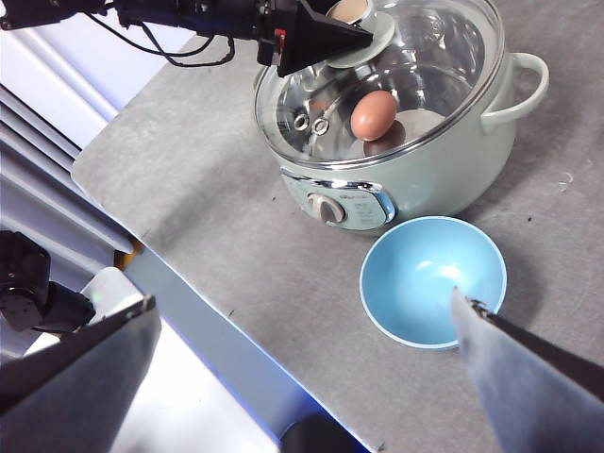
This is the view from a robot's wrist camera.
3D dist the surface at x=281, y=164 to the surface at x=244, y=231	16 centimeters
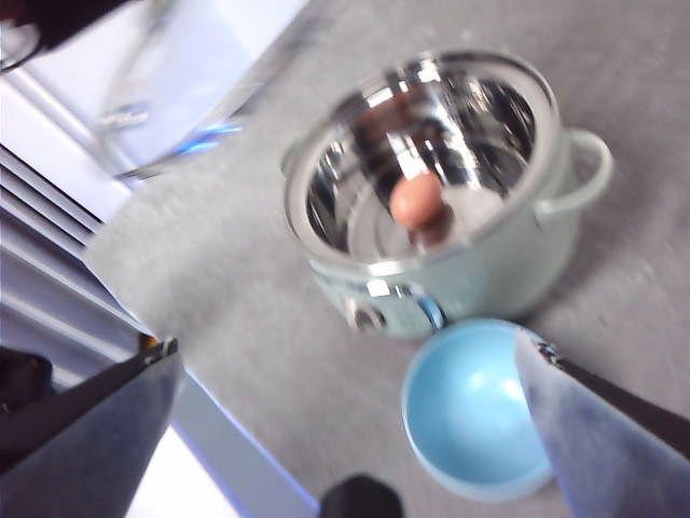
3D dist the surface at x=475, y=412 to the surface at x=23, y=125	135 centimeters
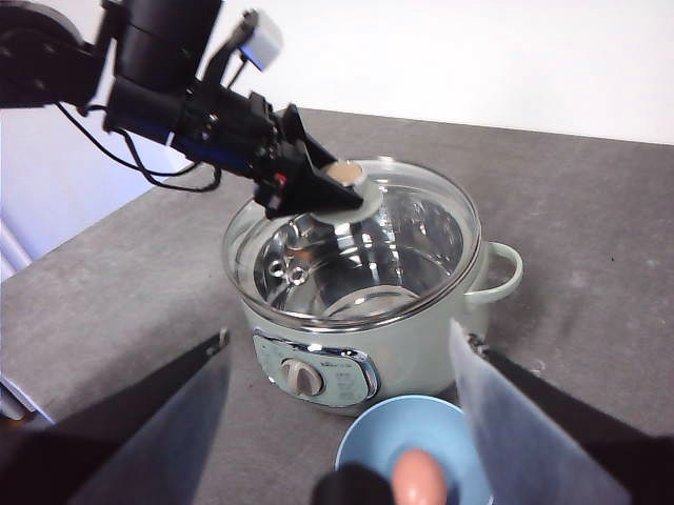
3D dist the surface at x=393, y=288 to the surface at x=333, y=261	8 centimeters
